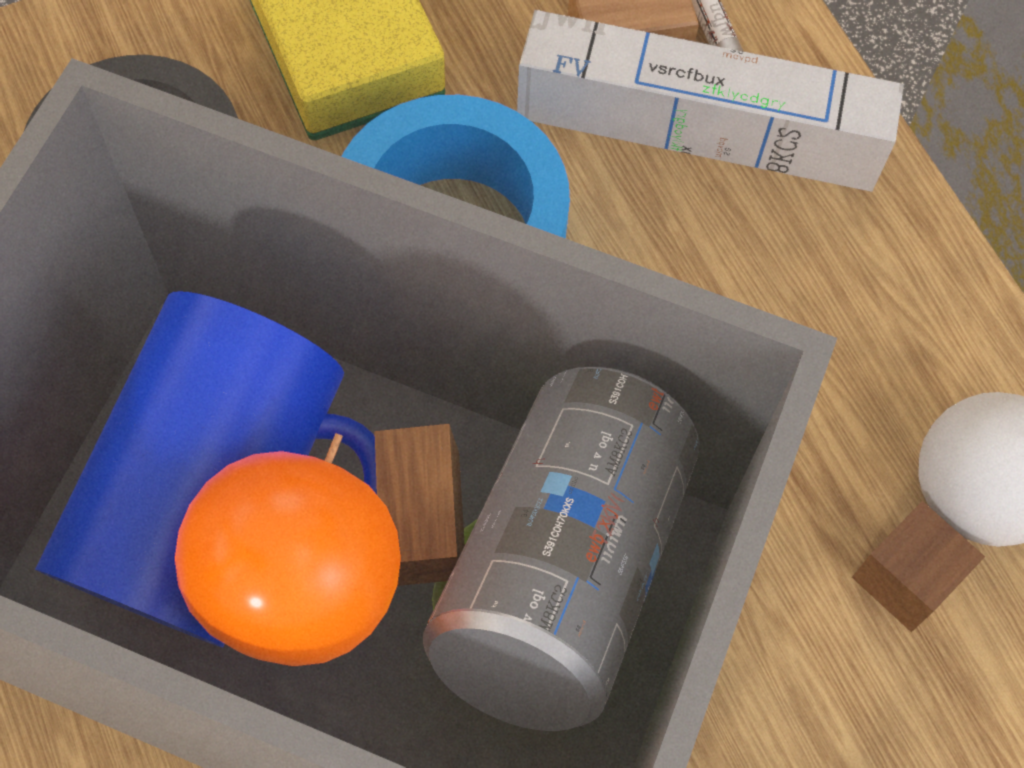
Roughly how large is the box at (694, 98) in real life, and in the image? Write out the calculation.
True size ≈ 18.1 cm
Opposite edges: (520, 63), (895, 139)
Apparent size = √((895 − 520)² + (139 − 63)²) = 383 px
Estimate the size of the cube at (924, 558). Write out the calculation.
True size ≈ 4.6 cm
Opposite edges: (882, 604), (953, 528)
Apparent size = √((953 − 882)² + (604 − 528)²) = 104 px
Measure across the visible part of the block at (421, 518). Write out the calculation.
True size ≈ 5.7 cm
Opposite edges: (413, 427), (428, 582)
Apparent size = √((428 − 413)² + (582 − 427)²) = 156 px
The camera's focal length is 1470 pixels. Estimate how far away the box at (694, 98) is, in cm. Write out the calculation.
Depth = focal length × true size ÷ apparent size = 1470 × 18.1 ÷ 383 = 69.5 cm
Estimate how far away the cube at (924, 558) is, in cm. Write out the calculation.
Depth = focal length × true size ÷ apparent size = 1470 × 4.6 ÷ 104 = 65.0 cm
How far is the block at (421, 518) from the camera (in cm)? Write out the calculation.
Depth = focal length × true size ÷ apparent size = 1470 × 5.7 ÷ 156 = 53.7 cm
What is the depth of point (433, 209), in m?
0.525
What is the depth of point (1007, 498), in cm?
60.5
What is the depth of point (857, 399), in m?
0.685
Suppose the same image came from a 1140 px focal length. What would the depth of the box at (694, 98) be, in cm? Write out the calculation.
Depth = focal length × true size ÷ apparent size = 1140 × 18.1 ÷ 383 = 53.9 cm
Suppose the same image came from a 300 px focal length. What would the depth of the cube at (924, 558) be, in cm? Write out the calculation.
Depth = focal length × true size ÷ apparent size = 300 × 4.6 ÷ 104 = 13.3 cm
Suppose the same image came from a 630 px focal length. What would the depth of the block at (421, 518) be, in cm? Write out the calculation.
Depth = focal length × true size ÷ apparent size = 630 × 5.7 ÷ 156 = 23.0 cm
